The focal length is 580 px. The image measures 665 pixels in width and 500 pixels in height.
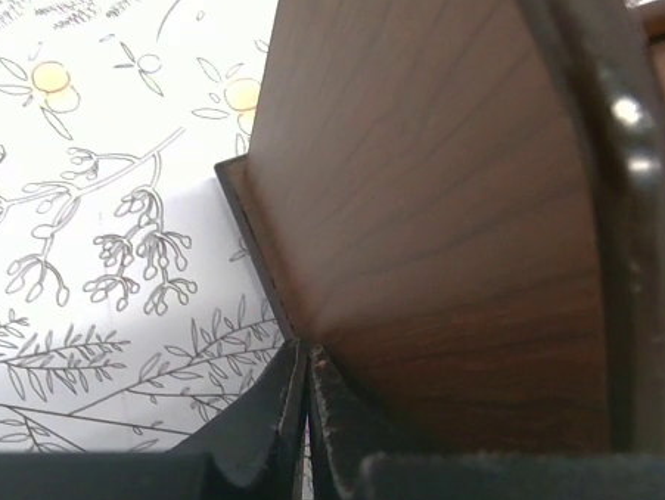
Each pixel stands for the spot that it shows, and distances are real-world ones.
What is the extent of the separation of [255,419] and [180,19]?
0.464 ft

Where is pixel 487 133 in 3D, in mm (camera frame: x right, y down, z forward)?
(19, -14, 74)

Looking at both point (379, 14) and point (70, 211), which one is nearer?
point (379, 14)

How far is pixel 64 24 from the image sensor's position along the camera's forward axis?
17.7 centimetres

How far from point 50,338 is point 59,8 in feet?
0.33

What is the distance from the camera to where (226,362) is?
0.17 meters

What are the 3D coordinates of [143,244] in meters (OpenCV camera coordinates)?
(-0.055, -0.002, 0.167)

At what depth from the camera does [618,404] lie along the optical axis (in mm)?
66

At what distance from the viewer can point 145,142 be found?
17.4cm

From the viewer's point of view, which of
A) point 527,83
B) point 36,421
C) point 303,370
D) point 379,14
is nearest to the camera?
point 527,83

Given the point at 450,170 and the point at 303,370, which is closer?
the point at 450,170

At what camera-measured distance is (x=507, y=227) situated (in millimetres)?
75

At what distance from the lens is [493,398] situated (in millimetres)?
86

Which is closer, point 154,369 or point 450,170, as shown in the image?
point 450,170

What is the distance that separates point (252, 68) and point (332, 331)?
9.4 centimetres

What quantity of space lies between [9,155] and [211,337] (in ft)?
0.26

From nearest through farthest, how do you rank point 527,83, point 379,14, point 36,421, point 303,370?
point 527,83, point 379,14, point 303,370, point 36,421

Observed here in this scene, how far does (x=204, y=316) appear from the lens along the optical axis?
166mm

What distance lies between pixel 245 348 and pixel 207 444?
0.09 meters

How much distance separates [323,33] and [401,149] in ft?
0.10

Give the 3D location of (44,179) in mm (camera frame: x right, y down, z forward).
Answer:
(-83, -20, 165)

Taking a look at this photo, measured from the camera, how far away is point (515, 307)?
7.7cm

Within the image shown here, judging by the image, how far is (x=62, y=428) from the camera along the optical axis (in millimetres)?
151
